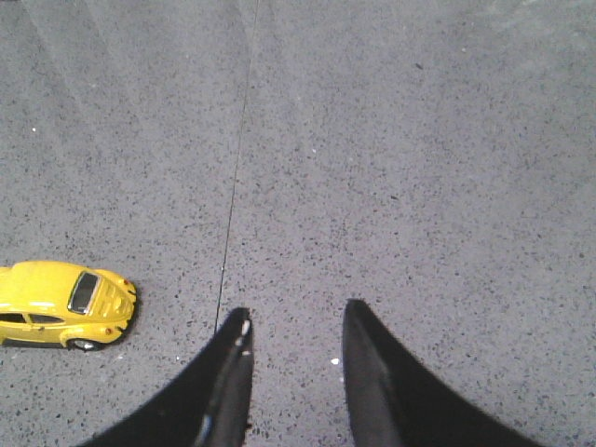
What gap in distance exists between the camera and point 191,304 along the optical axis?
0.978 feet

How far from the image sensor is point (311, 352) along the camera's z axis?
27.2 centimetres

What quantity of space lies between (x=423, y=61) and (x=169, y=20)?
294 millimetres

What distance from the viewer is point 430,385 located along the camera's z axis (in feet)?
0.250

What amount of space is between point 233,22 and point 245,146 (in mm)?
210

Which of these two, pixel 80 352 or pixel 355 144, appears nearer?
pixel 80 352

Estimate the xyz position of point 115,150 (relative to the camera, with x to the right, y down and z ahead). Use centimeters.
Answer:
(-15.5, -5.4, 39.8)

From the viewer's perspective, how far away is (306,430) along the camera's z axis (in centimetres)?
24.6

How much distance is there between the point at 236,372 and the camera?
0.086m

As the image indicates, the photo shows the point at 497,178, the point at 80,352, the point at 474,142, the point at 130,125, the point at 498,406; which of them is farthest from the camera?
the point at 130,125

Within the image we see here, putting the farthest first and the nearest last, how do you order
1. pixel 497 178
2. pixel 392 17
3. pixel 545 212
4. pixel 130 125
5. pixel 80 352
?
pixel 392 17
pixel 130 125
pixel 497 178
pixel 545 212
pixel 80 352

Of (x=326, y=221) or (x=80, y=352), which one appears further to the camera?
(x=326, y=221)

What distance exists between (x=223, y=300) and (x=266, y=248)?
4.8 cm

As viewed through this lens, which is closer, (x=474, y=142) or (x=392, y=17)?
(x=474, y=142)

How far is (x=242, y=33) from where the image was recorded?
510mm

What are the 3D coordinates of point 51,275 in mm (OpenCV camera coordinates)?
(-143, 37, 272)

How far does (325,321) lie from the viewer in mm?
284

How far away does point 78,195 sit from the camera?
366mm

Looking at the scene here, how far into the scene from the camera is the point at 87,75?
0.473m

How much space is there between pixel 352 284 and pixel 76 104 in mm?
322

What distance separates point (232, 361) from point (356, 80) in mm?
396

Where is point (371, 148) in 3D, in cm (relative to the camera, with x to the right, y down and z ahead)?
(6.3, -5.3, 38.1)

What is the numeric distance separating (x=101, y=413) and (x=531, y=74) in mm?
444
